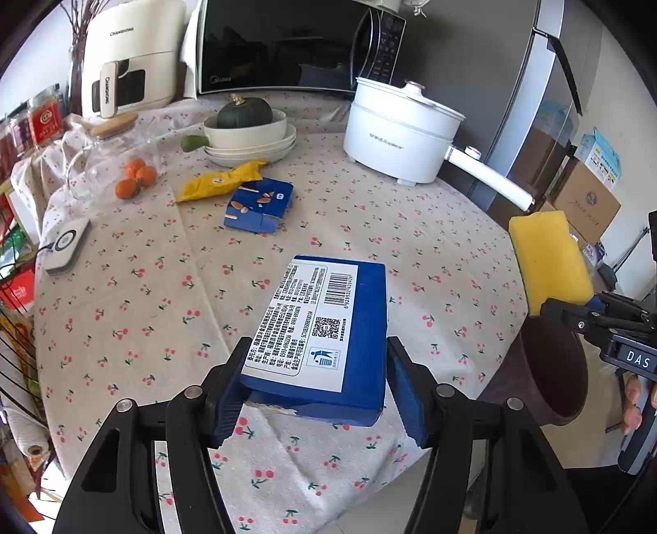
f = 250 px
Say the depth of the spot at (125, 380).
approx. 153 mm
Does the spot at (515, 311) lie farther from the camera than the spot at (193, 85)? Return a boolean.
false
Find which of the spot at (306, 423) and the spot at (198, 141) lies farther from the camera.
the spot at (198, 141)
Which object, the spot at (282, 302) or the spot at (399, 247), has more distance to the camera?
the spot at (399, 247)
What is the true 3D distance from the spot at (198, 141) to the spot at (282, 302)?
approx. 372 mm
